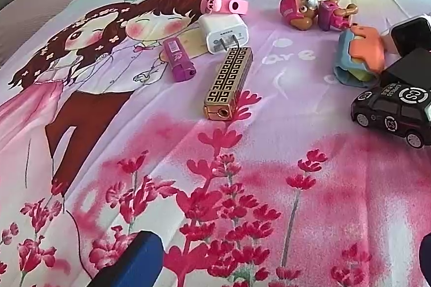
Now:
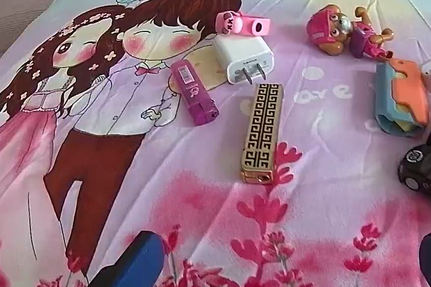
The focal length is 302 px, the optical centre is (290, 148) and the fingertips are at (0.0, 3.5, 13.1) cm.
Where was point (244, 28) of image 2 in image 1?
[223, 7]
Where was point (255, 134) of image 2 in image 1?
[221, 80]
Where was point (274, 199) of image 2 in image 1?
[231, 131]
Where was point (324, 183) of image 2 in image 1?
[278, 119]
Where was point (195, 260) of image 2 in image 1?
[154, 175]
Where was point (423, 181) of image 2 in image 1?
[371, 113]
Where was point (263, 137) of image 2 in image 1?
[227, 82]
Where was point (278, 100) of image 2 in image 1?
[245, 58]
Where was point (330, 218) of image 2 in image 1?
[279, 145]
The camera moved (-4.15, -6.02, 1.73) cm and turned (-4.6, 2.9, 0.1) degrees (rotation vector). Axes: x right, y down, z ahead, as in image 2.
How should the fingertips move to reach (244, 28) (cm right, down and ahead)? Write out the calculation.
Same point in image 1: (223, 7)
Lens distortion: too large to triangulate
Estimated depth ~ 23.9 cm
Right of the camera ~ -3.8 cm
Down from the camera ~ -10.1 cm
Offset = (right, down, depth) - fingertips = (-3.8, -10.1, 23.9) - (0.0, 3.5, 13.1) = (-3.8, -13.6, 10.8) cm
Between the fingers? no
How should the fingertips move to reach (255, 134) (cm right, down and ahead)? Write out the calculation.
Same point in image 1: (221, 80)
Lens distortion: small
With the camera's turn undone = (221, 80) rotated by (4.6, -2.9, -0.1) degrees = (203, 53)
Disparity in y = 53 - 134 = -81 px
Pixels from centre = 53 - 148 = -95 px
Depth = (focal length * move down - pixels from centre * move ahead) / disparity = (302 * (-6.02) - (-95) * 1.73) / (-81) = (-1818.04 - (-164.35)) / (-81) = -1653.69 / (-81) = 20.4 cm
Right of the camera = (x - centre x) * depth / focal length = (255 - 290) * 20.4 / 302 = -2.4 cm
Down from the camera = (y - centre y) * depth / focal length = (134 - 148) * 20.4 / 302 = -0.9 cm
Offset = (right, down, depth) - fingertips = (-2.4, -0.9, 20.4) - (0.0, 3.5, 13.1) = (-2.4, -4.4, 7.3) cm
Between the fingers? no
